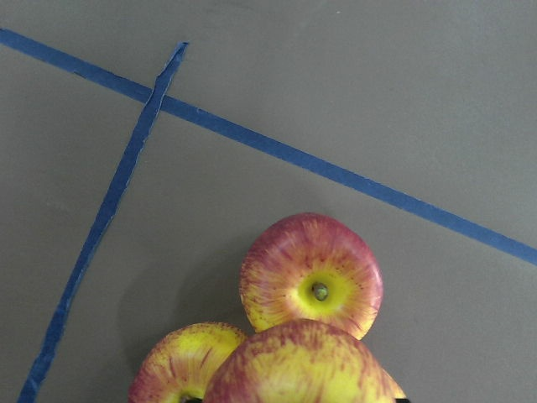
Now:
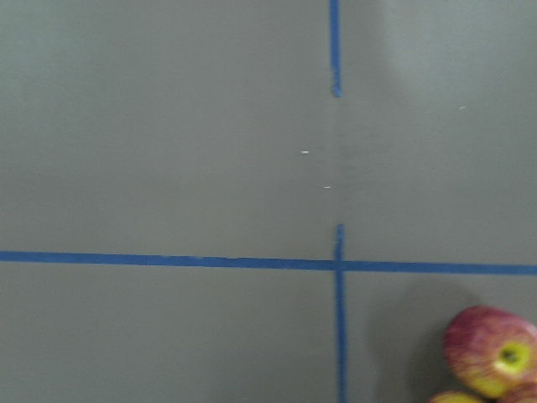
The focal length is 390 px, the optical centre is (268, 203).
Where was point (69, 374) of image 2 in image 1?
out of view
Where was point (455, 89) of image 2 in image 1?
out of view
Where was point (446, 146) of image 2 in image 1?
out of view
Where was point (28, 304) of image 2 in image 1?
out of view
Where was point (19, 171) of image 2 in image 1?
out of view
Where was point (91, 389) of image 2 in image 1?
out of view
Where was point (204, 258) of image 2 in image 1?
out of view
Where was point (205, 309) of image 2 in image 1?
out of view
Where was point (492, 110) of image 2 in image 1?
out of view
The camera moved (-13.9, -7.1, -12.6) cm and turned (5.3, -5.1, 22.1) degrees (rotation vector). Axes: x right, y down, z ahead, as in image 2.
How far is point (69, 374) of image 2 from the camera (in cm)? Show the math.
Same point in image 1: out of view, so can't triangulate
Estimated depth ≈ 36.7 cm
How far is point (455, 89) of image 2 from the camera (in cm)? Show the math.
Same point in image 1: out of view, so can't triangulate
Estimated depth ≈ 39.0 cm
